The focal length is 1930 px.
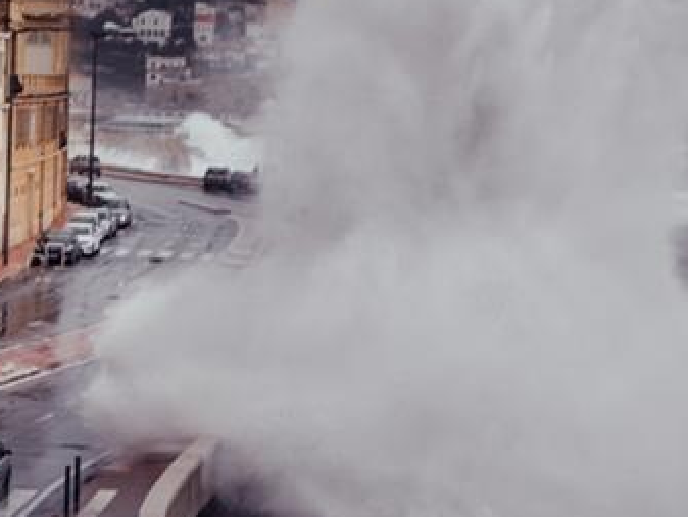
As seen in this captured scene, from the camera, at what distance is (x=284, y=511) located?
106ft

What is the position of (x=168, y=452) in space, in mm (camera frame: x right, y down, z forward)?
(-3150, 3488, 34538)

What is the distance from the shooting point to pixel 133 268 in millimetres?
68685

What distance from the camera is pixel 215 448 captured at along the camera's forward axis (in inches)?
1295

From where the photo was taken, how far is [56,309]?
187 feet

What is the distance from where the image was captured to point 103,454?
113 feet

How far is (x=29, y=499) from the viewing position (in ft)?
101

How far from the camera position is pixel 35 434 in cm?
3661

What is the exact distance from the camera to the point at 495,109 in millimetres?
35897

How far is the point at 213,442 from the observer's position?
33.3 meters

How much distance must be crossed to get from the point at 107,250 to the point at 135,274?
9524 mm

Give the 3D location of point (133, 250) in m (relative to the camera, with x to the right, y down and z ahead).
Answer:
(-8.29, -0.32, 75.77)

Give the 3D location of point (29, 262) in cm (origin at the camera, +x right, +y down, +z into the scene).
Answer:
(-1152, 15, 7019)
